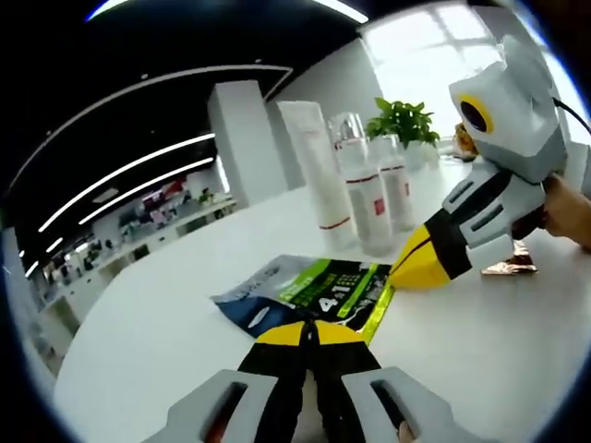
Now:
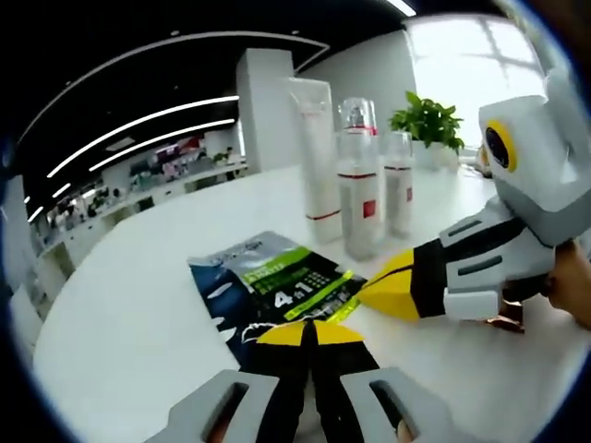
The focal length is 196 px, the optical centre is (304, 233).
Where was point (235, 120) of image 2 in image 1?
[213, 158]
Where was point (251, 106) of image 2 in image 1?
[229, 141]
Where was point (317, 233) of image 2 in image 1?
[333, 242]
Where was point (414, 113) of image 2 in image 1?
[387, 118]
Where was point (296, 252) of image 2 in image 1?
[318, 264]
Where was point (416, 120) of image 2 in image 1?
[391, 124]
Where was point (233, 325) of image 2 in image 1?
hidden
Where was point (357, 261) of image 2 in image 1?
[377, 256]
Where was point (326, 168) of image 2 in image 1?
[332, 179]
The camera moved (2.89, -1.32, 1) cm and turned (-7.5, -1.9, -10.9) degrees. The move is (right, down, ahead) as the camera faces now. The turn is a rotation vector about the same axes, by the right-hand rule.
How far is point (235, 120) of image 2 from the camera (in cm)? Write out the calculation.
Same point in image 1: (213, 158)
Lens distortion: too large to triangulate
Estimated depth ≈ 421.1 cm
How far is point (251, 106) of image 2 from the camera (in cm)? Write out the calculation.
Same point in image 1: (229, 141)
Lens distortion: too large to triangulate
Estimated depth ≈ 218.9 cm
